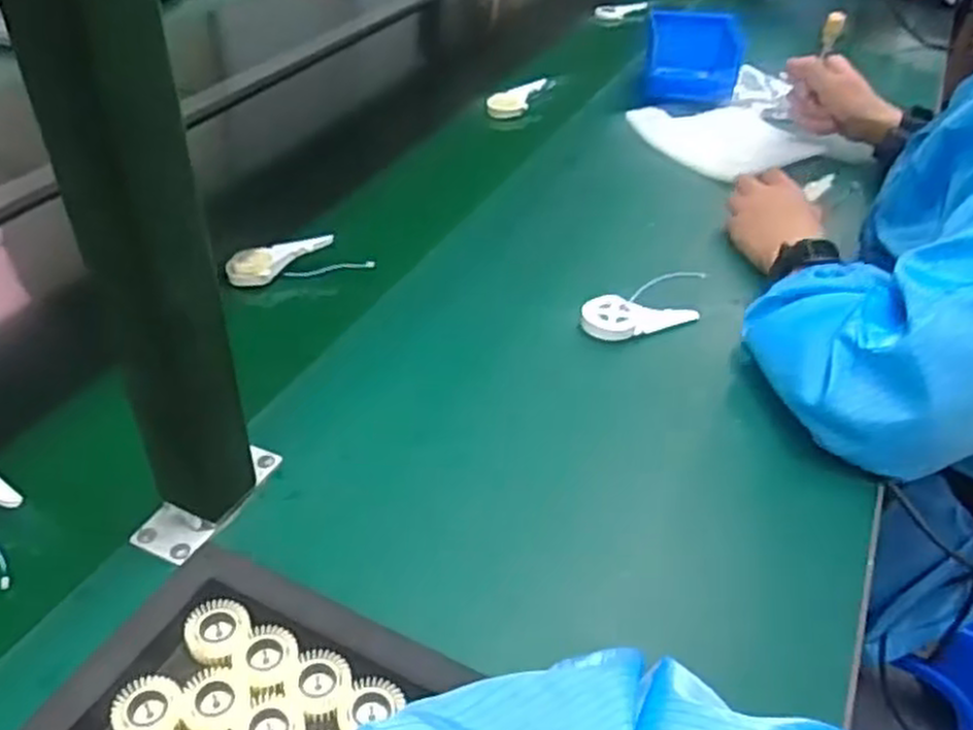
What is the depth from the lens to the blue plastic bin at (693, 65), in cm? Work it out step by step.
Opposite edges: (644, 59), (744, 59)
Real size across the line of sight ≈ 11.7 cm
Apparent size = 744 - 644 = 100 px
Focal length ≈ 790 px
Distance = focal length · real size / apparent size = 790 · 11.7 / 100 = 92.4 cm
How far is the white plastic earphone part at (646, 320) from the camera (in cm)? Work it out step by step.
Opposite edges: (580, 317), (699, 317)
Real size across the line of sight ≈ 9.2 cm
Apparent size = 699 - 580 = 119 px
Distance = focal length · real size / apparent size = 790 · 9.2 / 119 = 61.1 cm
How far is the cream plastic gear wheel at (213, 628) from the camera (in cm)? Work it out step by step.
Opposite edges: (182, 632), (252, 632)
Real size across the line of sight ≈ 3.4 cm
Apparent size = 252 - 182 = 70 px
Distance = focal length · real size / apparent size = 790 · 3.4 / 70 = 38.4 cm
